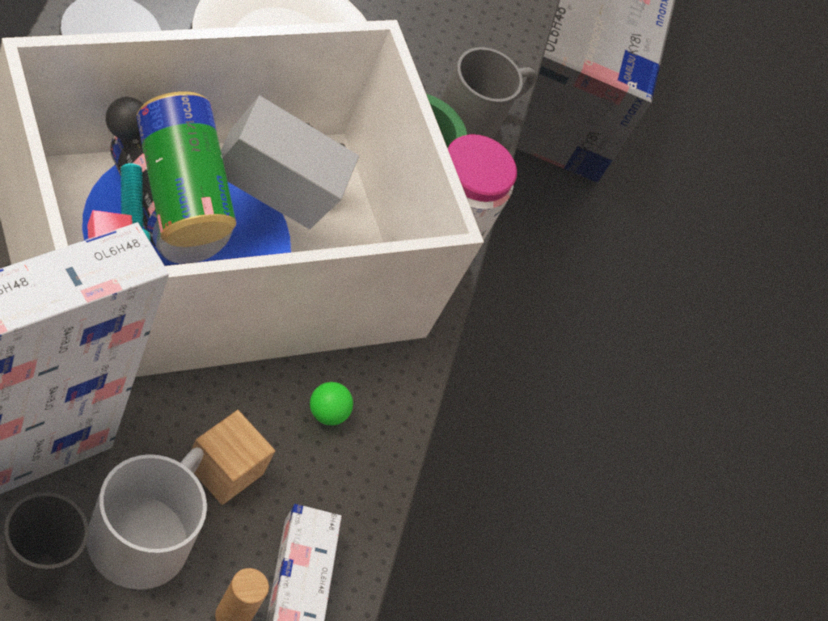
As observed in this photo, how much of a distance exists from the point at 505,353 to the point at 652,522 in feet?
1.067

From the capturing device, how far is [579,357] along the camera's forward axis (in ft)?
7.996

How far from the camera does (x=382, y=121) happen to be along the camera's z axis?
5.276ft

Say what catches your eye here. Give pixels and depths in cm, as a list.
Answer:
- mug (488, 82): 176.3 cm

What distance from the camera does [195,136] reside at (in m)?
1.392

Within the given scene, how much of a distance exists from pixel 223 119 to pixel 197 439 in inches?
14.32

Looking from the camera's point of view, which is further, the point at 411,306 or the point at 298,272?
the point at 411,306

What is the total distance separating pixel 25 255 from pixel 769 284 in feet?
4.960

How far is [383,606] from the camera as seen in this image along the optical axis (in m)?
2.125

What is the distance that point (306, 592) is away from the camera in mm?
1375

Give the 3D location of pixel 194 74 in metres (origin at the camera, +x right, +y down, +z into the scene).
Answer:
(-0.207, -0.223, 1.531)

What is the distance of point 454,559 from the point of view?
7.192ft

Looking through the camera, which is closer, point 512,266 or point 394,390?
point 394,390

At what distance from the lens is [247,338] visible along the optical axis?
1.480 m

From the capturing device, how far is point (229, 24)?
1726mm

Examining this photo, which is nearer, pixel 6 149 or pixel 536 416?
pixel 6 149

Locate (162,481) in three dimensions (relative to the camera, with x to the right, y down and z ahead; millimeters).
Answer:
(-215, 146, 1385)

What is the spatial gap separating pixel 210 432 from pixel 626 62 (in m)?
1.281
